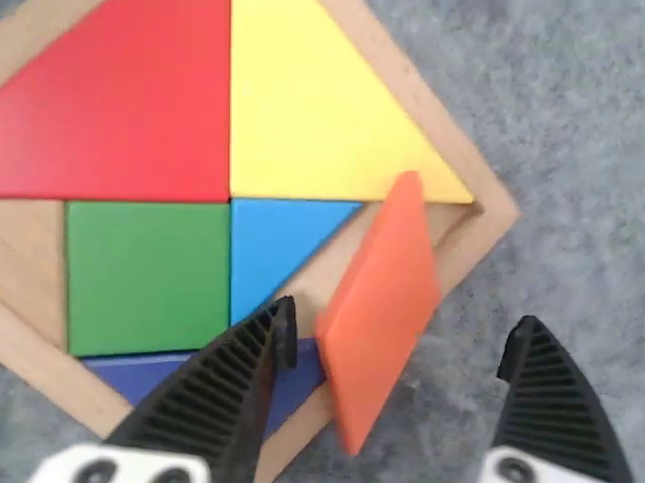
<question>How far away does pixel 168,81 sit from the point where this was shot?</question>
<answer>Roughly 10 centimeters.</answer>
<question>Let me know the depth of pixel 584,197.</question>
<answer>Roughly 16 centimeters.</answer>
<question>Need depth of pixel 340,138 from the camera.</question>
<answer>Roughly 12 centimeters.</answer>
